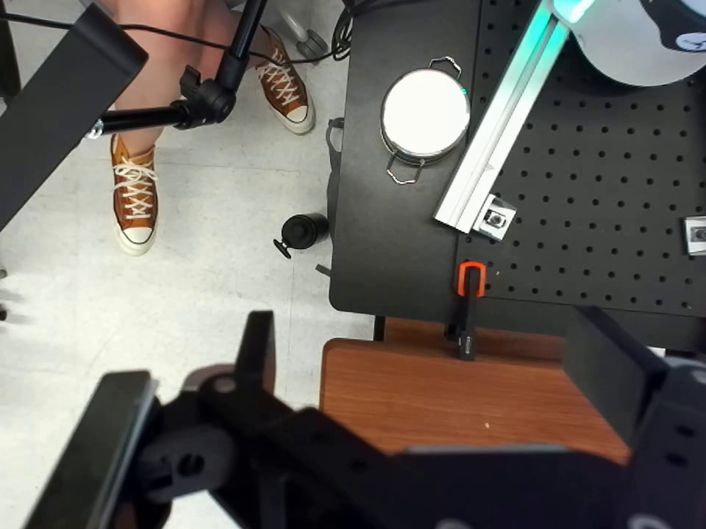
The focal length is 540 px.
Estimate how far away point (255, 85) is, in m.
1.46
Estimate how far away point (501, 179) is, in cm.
59.8
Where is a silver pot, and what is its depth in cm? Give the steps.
Pixel: (426, 105)
Opposite edges: (381, 126), (469, 114)
Span in pixels = sqrt((469 - 381)**2 + (126 - 114)**2) = 89 px
Real span ~ 8.5 cm
Depth = focal length * real span / span in pixels = 540 * 8.5 / 89 = 51.6 cm
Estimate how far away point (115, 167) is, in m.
1.10
